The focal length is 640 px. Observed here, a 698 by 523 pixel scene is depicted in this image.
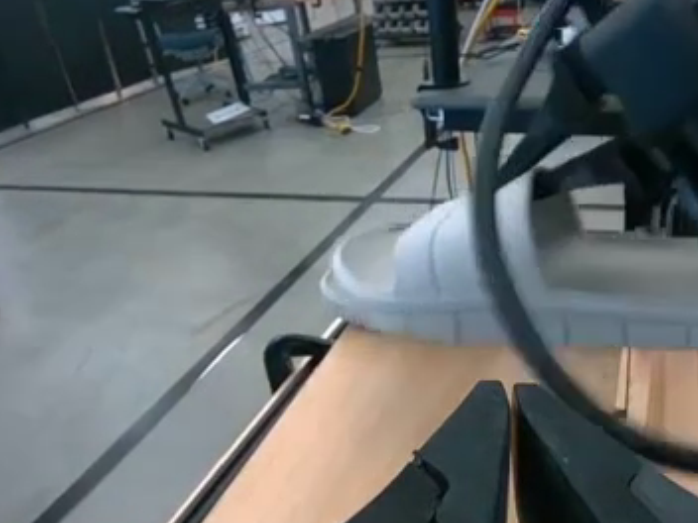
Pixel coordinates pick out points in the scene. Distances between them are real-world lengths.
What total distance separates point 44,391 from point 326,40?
7.750ft

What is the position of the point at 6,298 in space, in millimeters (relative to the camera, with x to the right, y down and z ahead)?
(-1382, 158, 2868)

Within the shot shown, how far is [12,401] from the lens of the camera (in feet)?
7.315

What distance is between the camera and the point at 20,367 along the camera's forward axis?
2394mm

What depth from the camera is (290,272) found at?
2.550 metres

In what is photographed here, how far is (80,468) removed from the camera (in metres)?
1.877

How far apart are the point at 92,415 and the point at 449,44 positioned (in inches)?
65.16

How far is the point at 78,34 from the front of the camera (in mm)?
5137

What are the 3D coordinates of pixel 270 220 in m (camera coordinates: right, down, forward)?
(-0.337, -0.179, 2.998)

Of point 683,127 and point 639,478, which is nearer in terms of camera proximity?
point 639,478

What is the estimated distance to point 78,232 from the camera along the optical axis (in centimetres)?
333.4

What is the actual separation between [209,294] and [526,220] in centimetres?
234.1

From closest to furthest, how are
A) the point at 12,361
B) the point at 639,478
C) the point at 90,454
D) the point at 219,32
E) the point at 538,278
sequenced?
the point at 639,478 → the point at 538,278 → the point at 90,454 → the point at 12,361 → the point at 219,32

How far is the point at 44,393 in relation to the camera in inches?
87.39

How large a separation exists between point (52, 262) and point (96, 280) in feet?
1.212

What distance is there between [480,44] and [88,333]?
189.5 centimetres

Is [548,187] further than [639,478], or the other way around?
[548,187]

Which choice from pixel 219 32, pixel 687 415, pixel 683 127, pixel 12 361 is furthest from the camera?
pixel 219 32

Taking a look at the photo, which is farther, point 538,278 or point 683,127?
point 538,278

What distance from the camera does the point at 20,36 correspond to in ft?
16.281

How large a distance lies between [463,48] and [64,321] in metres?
2.095

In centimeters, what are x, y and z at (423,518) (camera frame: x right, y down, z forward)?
(0.7, 2.5, 6.1)

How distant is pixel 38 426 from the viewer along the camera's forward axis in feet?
6.834
